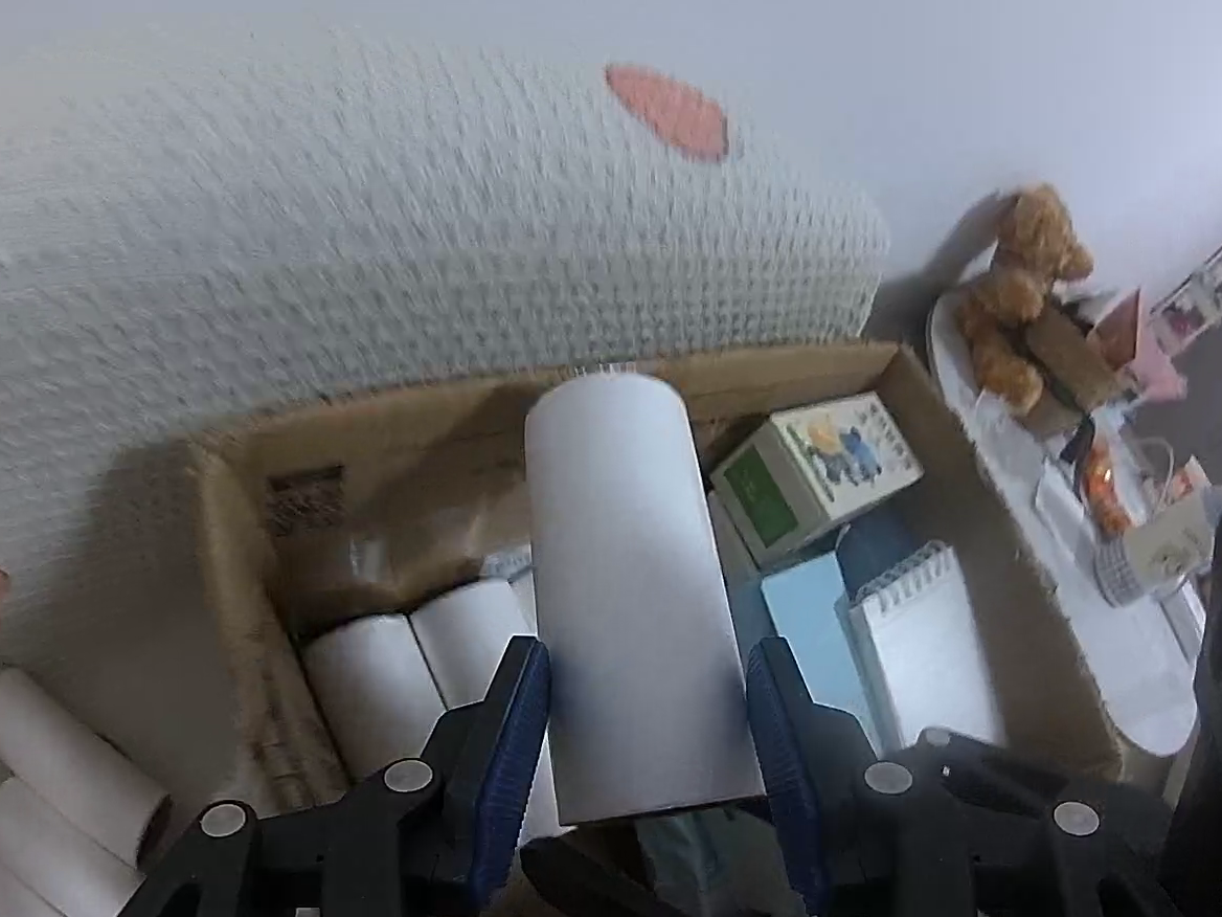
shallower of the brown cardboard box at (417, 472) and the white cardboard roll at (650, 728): the white cardboard roll
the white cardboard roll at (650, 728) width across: 3.8 centimeters
